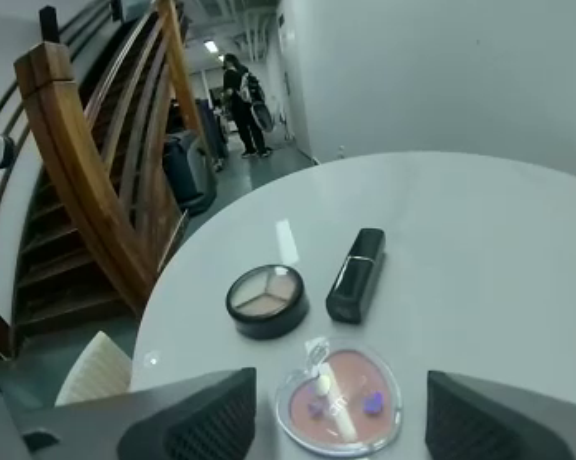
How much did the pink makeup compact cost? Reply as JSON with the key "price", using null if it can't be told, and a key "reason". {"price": null, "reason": "The photo does not show what the compact cost."}
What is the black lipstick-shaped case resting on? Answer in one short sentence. It is resting on the white table.
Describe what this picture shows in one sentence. A robot gripper's view of a white round table holding a few makeup items, with a wooden staircase and a person wearing a backpack in the background.
distance from the lipstick at 358,272 to the pink compact at 338,402, in cm? 7.3 cm
Tell me: the point at 265,297 or the point at 452,37, which is nearer the camera? the point at 265,297
Compare the lipstick at 358,272 with the pink compact at 338,402: which one is closer to the camera? the pink compact
